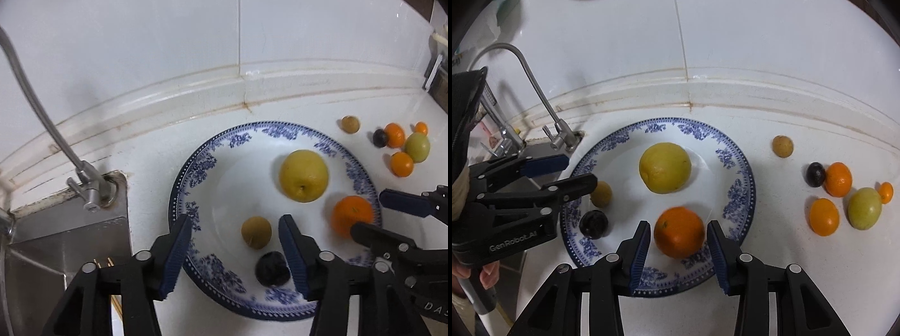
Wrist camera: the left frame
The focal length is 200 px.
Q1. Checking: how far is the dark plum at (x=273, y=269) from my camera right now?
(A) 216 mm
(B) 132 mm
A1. B

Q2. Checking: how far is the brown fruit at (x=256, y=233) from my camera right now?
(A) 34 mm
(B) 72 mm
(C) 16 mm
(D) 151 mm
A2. D

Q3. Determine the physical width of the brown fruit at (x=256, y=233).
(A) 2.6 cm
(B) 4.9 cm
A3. A

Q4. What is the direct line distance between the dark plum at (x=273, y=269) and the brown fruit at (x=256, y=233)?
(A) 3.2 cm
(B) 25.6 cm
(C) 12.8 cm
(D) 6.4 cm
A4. A

